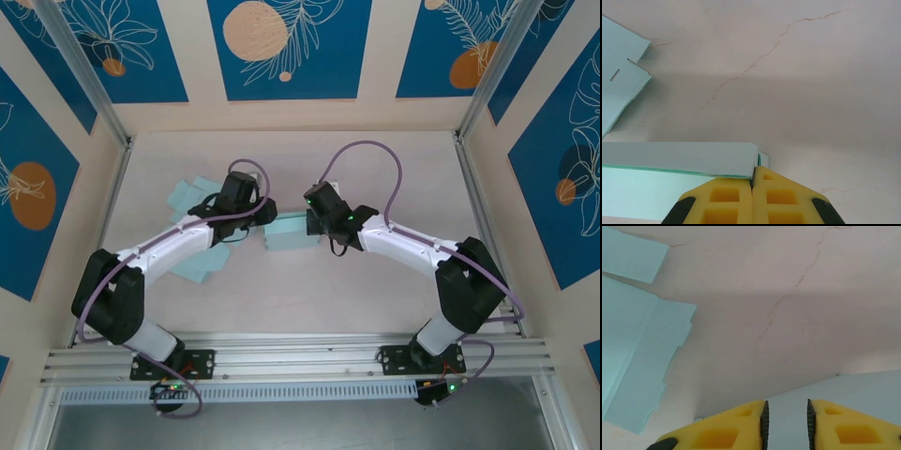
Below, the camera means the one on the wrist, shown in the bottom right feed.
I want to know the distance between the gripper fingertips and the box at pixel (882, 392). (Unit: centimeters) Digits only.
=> 8.8
